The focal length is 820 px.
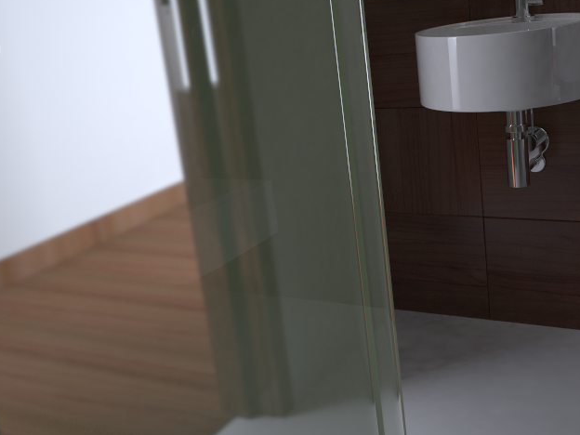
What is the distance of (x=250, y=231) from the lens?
0.58 metres

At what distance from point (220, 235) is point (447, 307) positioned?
200 cm

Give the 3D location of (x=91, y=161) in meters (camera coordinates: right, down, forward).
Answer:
(-0.11, -0.03, 0.45)

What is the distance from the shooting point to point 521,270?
2.31 metres

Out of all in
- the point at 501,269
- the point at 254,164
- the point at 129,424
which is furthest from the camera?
the point at 501,269

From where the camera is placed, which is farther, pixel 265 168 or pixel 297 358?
pixel 297 358

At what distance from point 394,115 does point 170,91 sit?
1.91m

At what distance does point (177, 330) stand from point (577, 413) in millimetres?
1596

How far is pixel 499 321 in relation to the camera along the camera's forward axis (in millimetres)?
2393

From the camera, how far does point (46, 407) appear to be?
1.41 feet

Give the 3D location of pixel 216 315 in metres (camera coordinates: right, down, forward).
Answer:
(-0.05, 0.06, 0.55)

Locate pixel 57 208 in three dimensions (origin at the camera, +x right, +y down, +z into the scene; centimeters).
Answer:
(-12, 0, 43)

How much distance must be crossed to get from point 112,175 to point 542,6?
183 centimetres

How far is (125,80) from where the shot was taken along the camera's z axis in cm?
47

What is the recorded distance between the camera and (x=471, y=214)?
2.33m

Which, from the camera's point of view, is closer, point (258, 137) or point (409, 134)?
point (258, 137)

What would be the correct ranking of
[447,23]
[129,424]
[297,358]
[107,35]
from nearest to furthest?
1. [107,35]
2. [129,424]
3. [297,358]
4. [447,23]

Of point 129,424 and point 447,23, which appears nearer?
point 129,424

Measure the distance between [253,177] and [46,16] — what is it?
203mm

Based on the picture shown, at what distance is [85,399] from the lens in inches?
17.8

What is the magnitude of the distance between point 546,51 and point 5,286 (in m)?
1.54

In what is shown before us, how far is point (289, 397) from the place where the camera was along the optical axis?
0.63 metres

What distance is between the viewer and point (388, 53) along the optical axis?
2.31 m
